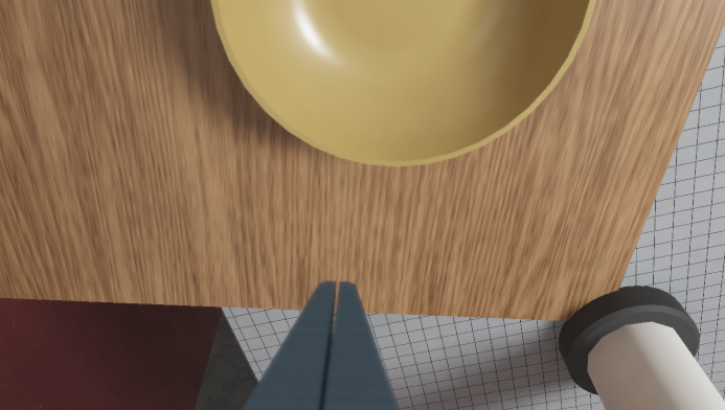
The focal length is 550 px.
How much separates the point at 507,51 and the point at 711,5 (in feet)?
0.36

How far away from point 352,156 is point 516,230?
0.14 metres

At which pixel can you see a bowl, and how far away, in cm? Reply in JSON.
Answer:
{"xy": [402, 36], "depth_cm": 27.9}

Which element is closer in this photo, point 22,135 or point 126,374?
point 22,135

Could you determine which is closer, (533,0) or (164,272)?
(533,0)

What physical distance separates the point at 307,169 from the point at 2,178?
17.9cm

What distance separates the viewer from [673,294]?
0.38m

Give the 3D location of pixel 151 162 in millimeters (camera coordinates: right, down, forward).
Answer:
(-123, -25, 318)

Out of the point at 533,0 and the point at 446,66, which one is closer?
the point at 533,0

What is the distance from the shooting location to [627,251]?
360mm

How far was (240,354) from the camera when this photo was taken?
1689 mm

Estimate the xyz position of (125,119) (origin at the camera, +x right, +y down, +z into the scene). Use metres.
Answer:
(-0.132, -0.048, 0.304)

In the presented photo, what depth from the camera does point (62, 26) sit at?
0.28m

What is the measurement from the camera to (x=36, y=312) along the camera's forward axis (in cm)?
68.6

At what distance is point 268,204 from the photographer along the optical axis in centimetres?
33.5

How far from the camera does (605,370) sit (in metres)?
0.36

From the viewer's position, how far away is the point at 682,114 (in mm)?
310

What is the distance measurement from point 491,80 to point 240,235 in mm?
179
